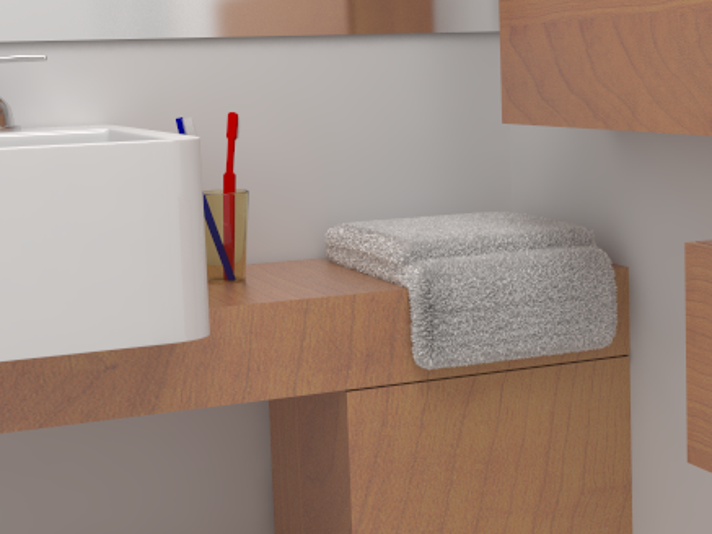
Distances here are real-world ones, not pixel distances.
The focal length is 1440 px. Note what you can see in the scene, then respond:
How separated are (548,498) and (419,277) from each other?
1.23ft

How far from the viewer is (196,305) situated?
1579 millimetres

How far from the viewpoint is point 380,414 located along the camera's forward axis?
73.6 inches

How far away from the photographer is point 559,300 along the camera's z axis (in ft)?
6.22

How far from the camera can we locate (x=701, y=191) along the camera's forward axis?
1.79 m

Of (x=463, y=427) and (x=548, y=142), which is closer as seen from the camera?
(x=463, y=427)

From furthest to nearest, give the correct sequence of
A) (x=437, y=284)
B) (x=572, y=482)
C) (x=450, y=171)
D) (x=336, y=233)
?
1. (x=450, y=171)
2. (x=336, y=233)
3. (x=572, y=482)
4. (x=437, y=284)

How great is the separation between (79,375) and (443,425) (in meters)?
0.48

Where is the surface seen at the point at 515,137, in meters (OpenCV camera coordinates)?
(0.25, -0.20, 2.27)

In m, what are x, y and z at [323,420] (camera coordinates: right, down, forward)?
(-0.04, 0.21, 1.95)

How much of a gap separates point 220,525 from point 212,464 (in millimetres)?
94

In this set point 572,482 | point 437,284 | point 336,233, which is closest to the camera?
point 437,284

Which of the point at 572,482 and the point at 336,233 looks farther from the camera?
the point at 336,233

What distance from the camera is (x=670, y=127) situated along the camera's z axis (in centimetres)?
155

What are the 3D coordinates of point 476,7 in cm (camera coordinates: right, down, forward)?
(19, -40, 223)

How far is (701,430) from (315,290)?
0.56m

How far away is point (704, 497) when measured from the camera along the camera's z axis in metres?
1.84

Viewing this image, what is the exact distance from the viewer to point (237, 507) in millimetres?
2198

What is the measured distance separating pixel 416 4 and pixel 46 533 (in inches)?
37.3

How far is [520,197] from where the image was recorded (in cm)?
227

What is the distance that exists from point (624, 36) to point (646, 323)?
48 centimetres

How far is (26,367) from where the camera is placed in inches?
67.2

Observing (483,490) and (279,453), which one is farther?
(279,453)
